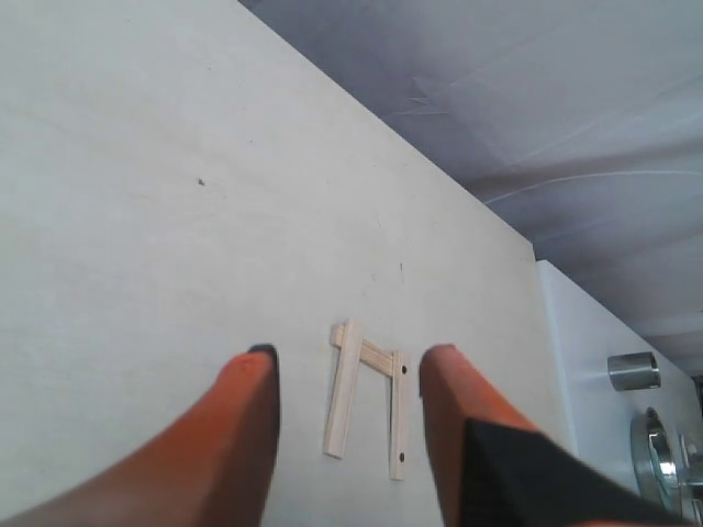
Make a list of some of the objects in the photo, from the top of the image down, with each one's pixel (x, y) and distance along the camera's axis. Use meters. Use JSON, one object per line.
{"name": "wooden stick", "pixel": [400, 360], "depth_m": 0.522}
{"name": "wooden stick", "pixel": [380, 361], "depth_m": 0.499}
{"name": "metal cylinder", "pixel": [633, 371], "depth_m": 1.113}
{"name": "wooden stick", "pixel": [345, 381], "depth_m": 0.448}
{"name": "round metal object", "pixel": [654, 463], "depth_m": 1.097}
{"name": "metal cylinder", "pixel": [694, 474], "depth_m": 1.487}

